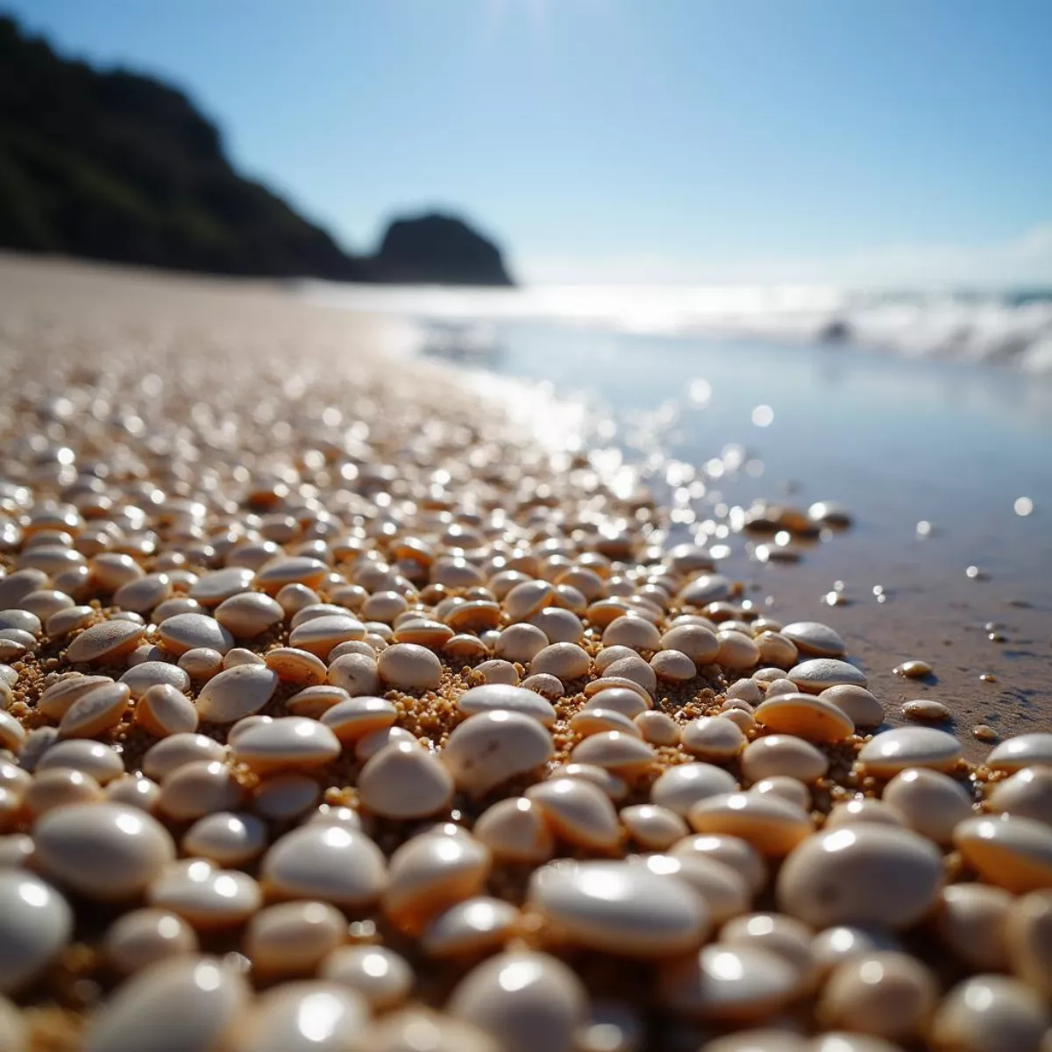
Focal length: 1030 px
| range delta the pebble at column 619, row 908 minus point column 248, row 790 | -3.3 centimeters |
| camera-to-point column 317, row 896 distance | 12.9 centimeters |
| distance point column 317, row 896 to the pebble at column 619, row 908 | 3.8 centimeters |
